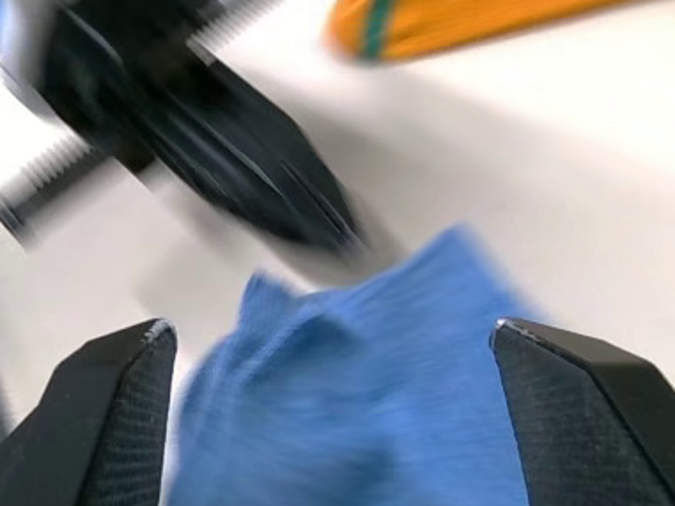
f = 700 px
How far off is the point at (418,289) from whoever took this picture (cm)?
approx. 19.1 centimeters
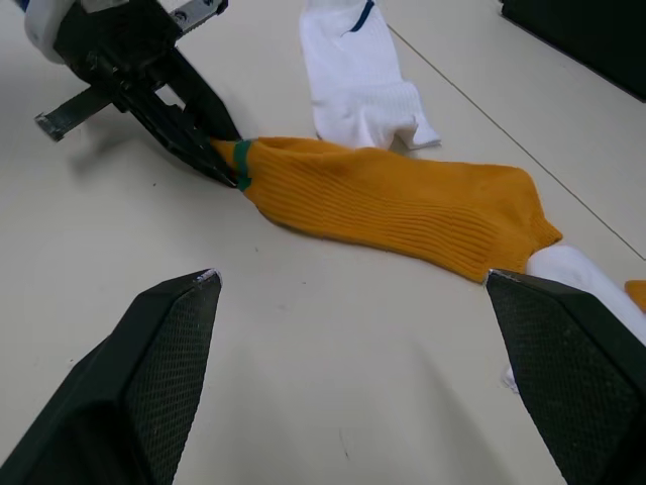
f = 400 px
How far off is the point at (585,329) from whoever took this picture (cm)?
approx. 6.6 centimeters
